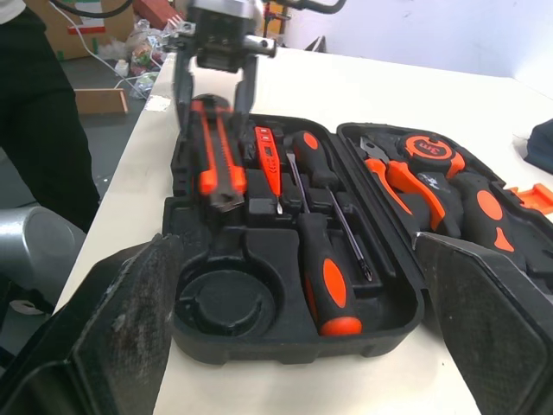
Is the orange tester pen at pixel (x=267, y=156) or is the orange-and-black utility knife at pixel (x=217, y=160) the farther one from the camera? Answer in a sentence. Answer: Comparing how far the orange tester pen at pixel (x=267, y=156) and the orange-and-black utility knife at pixel (x=217, y=160) are from the camera, the farther is the orange tester pen.
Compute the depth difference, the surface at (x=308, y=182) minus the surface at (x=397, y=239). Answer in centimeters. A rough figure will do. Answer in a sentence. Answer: Seen from the camera, the surface at (x=308, y=182) lies further off than the surface at (x=397, y=239) by about 5 cm.
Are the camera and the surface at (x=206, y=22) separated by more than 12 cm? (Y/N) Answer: Y
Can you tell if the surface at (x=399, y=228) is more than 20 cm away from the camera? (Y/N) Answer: Y
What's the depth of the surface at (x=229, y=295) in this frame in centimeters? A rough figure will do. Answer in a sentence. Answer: The surface at (x=229, y=295) lies at roughly 19 cm from the camera.
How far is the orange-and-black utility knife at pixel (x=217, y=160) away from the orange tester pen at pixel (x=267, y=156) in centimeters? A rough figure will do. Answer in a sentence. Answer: Between the orange-and-black utility knife at pixel (x=217, y=160) and the orange tester pen at pixel (x=267, y=156), the distance is 6 cm.
